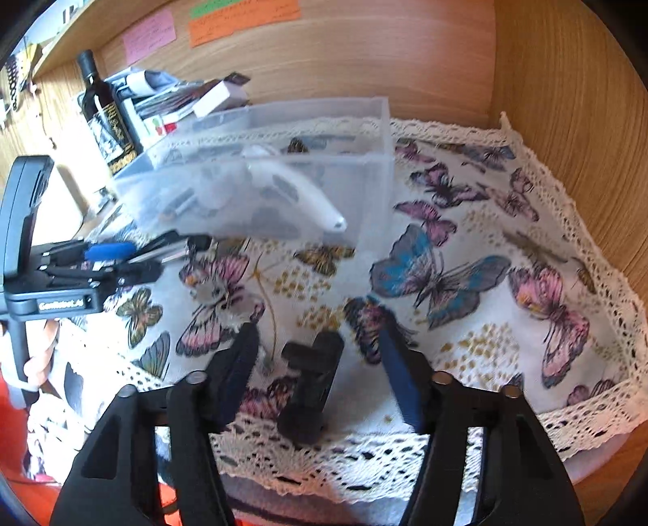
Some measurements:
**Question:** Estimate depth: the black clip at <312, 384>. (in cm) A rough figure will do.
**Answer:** The camera is 10 centimetres from the black clip at <312, 384>.

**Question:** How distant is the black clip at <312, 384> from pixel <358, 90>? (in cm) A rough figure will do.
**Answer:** 42 centimetres

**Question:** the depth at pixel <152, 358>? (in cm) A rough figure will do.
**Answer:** About 13 centimetres from the camera.

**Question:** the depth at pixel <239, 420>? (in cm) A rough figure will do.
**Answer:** Estimated at 11 centimetres.

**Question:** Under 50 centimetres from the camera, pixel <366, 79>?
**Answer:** yes

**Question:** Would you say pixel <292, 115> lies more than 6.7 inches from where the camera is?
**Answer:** yes

